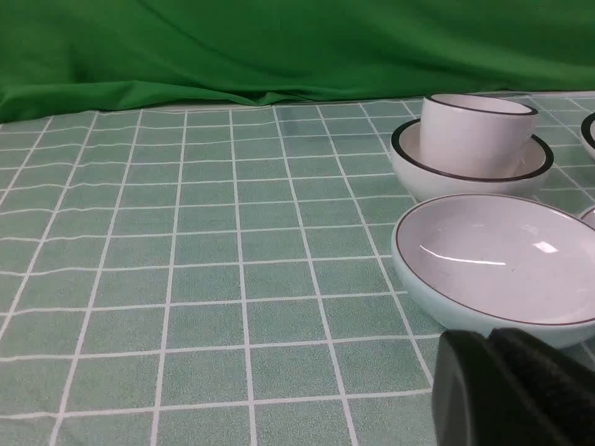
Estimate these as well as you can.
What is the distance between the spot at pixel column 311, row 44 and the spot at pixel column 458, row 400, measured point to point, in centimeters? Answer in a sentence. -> The Euclidean distance from the spot at pixel column 311, row 44 to the spot at pixel column 458, row 400 measures 55.5 cm.
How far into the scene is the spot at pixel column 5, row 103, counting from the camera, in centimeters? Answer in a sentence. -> Seen from the camera, the spot at pixel column 5, row 103 lies at a depth of 55.2 cm.
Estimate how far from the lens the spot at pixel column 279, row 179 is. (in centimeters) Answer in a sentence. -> From the viewpoint of this photo, the spot at pixel column 279, row 179 is 47.8 cm away.
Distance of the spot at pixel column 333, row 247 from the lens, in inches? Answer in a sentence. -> The depth of the spot at pixel column 333, row 247 is 15.7 in.
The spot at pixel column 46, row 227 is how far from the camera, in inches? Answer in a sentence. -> In this image, the depth of the spot at pixel column 46, row 227 is roughly 16.0 in.
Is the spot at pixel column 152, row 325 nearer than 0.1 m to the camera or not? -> no
